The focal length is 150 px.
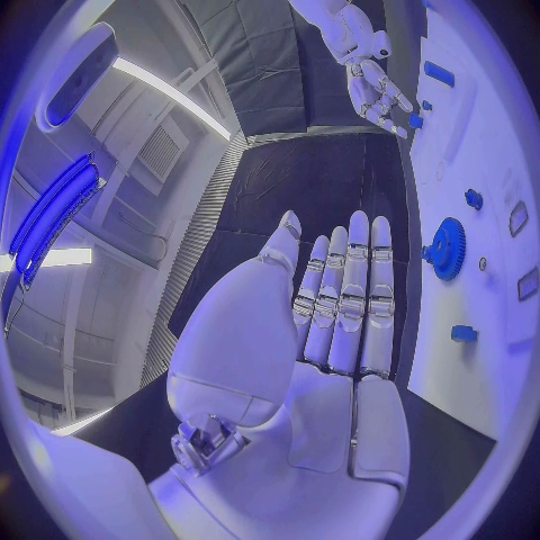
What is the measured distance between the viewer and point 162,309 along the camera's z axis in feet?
4.118

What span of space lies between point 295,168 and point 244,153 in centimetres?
63.1

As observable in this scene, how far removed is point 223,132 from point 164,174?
36.72 inches

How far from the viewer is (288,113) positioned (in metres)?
0.976

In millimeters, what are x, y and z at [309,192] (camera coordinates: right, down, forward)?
(232, -387, 865)

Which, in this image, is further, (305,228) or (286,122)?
(286,122)

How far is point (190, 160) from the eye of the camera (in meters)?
1.865

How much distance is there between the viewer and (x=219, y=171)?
4.596 feet

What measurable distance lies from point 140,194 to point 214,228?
4.641 feet

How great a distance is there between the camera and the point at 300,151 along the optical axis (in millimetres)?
997

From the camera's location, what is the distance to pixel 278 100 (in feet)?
3.001

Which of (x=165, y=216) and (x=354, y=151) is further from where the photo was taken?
(x=165, y=216)

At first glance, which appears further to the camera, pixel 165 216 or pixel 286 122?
pixel 165 216

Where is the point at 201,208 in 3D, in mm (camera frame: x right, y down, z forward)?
(-687, -502, 1364)

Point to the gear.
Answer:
(449, 249)

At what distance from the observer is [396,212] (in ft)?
2.001

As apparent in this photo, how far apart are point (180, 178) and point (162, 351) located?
1.819 meters

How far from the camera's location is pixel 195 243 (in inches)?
49.47
